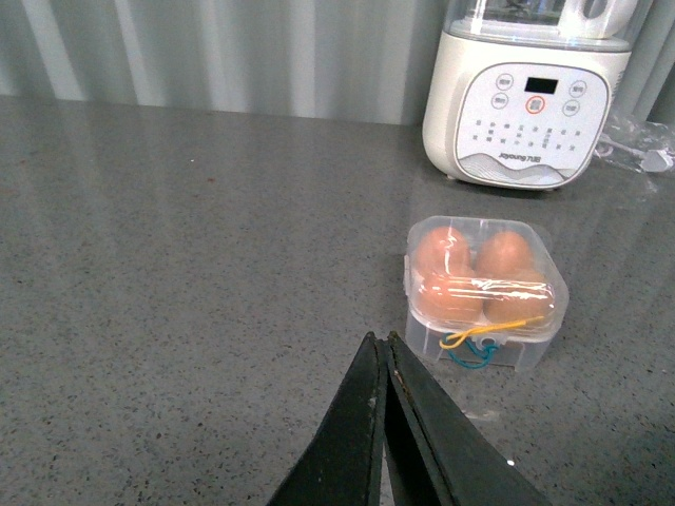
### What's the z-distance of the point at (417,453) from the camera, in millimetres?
Approximately 66 mm.

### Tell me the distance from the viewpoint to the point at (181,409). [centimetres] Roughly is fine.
Looks like 25 cm.

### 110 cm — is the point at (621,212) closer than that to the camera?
yes

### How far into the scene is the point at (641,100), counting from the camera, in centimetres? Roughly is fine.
Approximately 72 cm.

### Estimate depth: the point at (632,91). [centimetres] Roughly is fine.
It's roughly 71 cm from the lens.

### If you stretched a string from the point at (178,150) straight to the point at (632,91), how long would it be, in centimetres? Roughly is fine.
They're about 75 cm apart.

